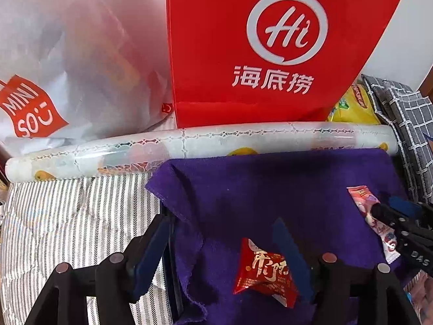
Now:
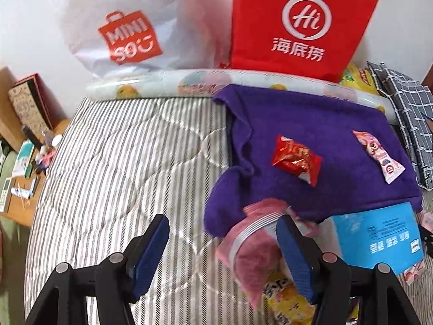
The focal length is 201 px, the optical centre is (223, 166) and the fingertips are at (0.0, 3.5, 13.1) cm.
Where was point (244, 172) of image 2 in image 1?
[194, 321]
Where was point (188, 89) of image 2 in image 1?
[111, 171]
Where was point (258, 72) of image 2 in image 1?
[211, 130]
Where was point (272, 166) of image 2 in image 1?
[235, 294]
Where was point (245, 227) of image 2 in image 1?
out of view
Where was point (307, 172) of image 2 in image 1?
[281, 295]
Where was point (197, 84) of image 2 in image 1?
[121, 165]
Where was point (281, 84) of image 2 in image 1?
[248, 146]
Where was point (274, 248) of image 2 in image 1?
out of view
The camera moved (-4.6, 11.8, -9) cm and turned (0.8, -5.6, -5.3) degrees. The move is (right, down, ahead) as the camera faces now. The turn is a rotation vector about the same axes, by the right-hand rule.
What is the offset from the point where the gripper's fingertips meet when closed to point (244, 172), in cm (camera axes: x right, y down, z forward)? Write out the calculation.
In image 1: (194, 321)
Lens distortion: too large to triangulate
Depth by eye ~ 21.7 cm
Right of the camera = (x - centre x) * depth / focal length = (244 - 223) * 21.7 / 201 = 2.3 cm
Down from the camera = (y - centre y) * depth / focal length = (172 - 166) * 21.7 / 201 = 0.6 cm
Offset = (right, down, depth) - fingertips = (2.3, 0.6, 21.7) - (0.0, 3.5, 13.1) = (2.3, -2.9, 8.6) cm
Would closing now pinch that exact spot? no
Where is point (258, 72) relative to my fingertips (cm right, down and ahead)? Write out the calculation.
In image 1: (211, 130)
Lens distortion: too large to triangulate
Depth by eye ~ 29.4 cm
Right of the camera ~ 5.6 cm
Down from the camera ~ -15.1 cm
Offset = (right, down, depth) - fingertips = (5.6, -15.1, 29.4) - (0.0, 3.5, 13.1) = (5.6, -18.6, 16.3) cm
Would closing now pinch that exact spot? no
